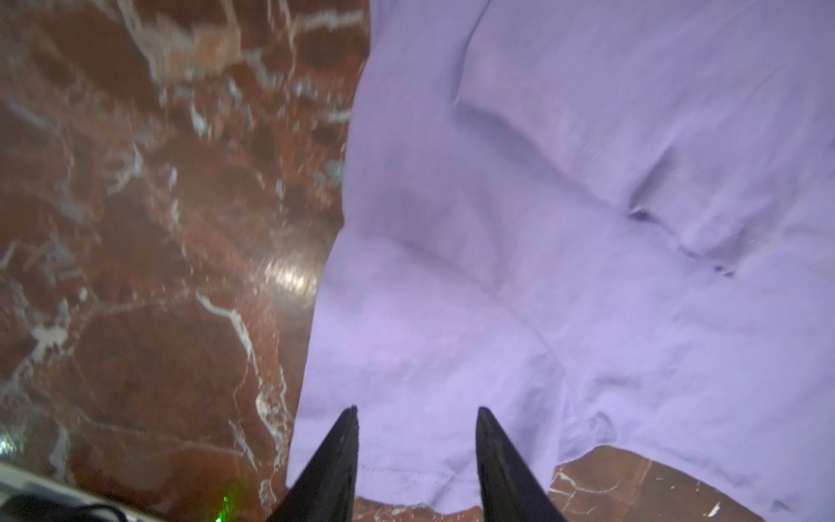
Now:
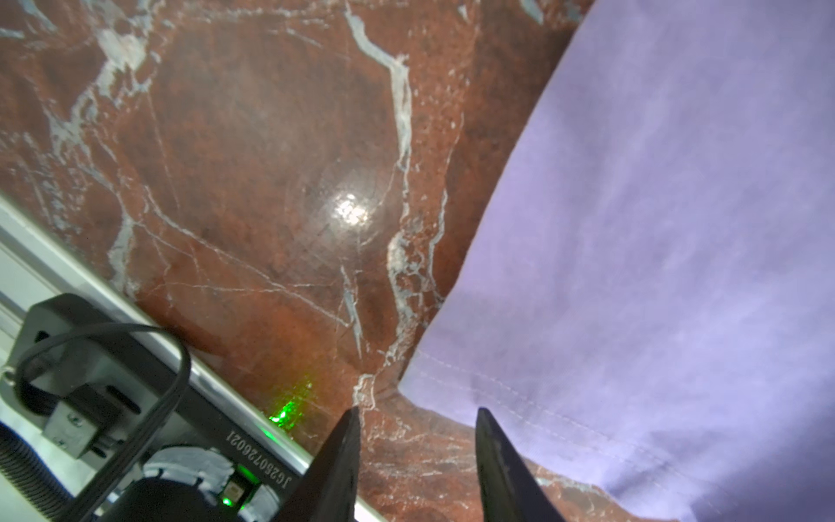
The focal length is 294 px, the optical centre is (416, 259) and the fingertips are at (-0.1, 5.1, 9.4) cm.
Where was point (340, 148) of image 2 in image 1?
[210, 359]
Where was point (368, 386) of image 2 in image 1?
[267, 487]
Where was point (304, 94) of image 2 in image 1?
[180, 337]
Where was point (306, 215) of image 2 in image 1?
[197, 398]
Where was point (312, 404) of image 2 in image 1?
[232, 512]
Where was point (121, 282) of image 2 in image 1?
[62, 474]
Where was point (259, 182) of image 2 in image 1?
[160, 387]
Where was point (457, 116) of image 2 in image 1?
[274, 331]
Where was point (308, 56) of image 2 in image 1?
[179, 319]
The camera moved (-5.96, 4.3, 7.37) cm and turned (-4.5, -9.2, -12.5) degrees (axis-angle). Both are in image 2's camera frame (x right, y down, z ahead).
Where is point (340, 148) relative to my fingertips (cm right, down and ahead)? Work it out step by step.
Same point in image 1: (210, 359)
Lens distortion: small, but non-square pixels can throw off triangulation
Depth ≈ 8.4 cm
Right of the camera ≈ -2.2 cm
Down from the camera ≈ -3.0 cm
Offset = (right, down, depth) - fingertips = (-2.2, -3.0, 8.4) - (-0.1, 5.1, 9.4) = (-2.1, -8.1, -1.0) cm
Between the fingers? no
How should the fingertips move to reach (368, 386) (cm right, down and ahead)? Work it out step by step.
Same point in image 1: (267, 487)
Lens distortion: small
With the camera's turn undone = (267, 487) rotated by (4.5, 9.2, 12.5) degrees = (291, 410)
Parallax in x = 291 - 368 = -77 px
Pixels from centre = 291 - 416 = -125 px
Depth = (focal length × move right - pixels from centre × move ahead) / parallax = (294 × (-5.96) - (-125) × 7.37) / (-77) = (-1752.24 - (-921.25)) / (-77) = -830.99 / (-77) = 10.8 cm
Right of the camera ≈ -1.8 cm
Down from the camera ≈ 4.4 cm
Offset = (right, down, depth) - fingertips = (-1.8, 4.4, 10.8) - (-0.1, 5.1, 9.4) = (-1.7, -0.7, 1.4) cm
Between the fingers? no
